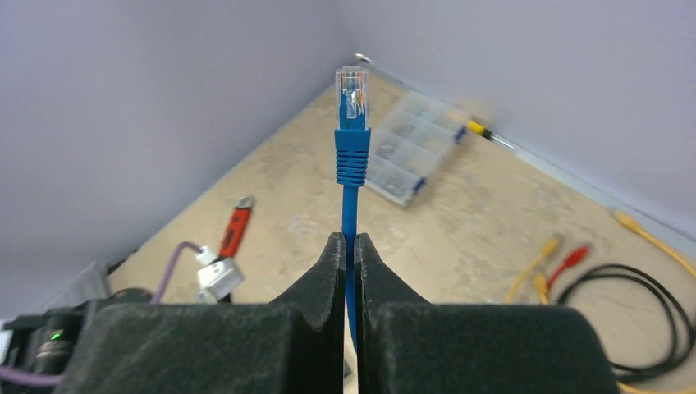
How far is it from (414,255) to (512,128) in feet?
0.88

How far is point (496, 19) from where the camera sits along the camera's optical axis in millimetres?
453

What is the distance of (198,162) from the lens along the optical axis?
2.471ft

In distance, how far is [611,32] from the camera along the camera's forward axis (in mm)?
351

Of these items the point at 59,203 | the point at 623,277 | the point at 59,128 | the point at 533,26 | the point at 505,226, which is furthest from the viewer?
the point at 59,203

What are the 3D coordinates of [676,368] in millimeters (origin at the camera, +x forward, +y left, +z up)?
(389, -355, -184)

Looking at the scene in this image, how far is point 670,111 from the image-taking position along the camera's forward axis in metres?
0.36

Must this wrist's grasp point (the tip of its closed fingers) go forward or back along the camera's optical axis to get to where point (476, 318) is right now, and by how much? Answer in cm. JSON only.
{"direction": "back", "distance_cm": 11.6}

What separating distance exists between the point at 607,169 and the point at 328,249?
51.0 cm

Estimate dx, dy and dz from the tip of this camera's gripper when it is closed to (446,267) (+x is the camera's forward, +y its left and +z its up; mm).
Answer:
(377, -136, -70)

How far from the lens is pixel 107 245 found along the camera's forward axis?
72.9cm

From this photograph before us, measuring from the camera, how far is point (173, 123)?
674mm

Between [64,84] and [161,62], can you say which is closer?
[64,84]

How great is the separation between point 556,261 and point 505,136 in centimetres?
23.2

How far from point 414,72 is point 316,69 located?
0.774 feet

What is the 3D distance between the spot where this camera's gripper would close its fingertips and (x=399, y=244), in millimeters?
426

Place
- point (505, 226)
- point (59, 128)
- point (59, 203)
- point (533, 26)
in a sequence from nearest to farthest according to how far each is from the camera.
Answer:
point (533, 26) → point (505, 226) → point (59, 128) → point (59, 203)

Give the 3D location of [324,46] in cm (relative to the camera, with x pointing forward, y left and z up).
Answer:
(79.1, 6.7, 34.6)

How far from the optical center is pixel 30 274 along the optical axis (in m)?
0.66

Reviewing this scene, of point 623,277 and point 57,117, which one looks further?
point 57,117

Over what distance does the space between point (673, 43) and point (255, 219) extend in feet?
2.05

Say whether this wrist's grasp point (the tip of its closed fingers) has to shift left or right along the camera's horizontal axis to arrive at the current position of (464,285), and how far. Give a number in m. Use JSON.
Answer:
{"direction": "right", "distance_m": 0.158}

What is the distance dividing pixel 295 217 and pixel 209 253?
0.21m

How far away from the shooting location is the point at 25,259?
2.106 ft

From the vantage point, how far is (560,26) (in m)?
0.39

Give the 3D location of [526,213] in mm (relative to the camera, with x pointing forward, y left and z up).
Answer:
(527, -255, -18)

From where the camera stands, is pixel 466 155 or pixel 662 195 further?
pixel 466 155
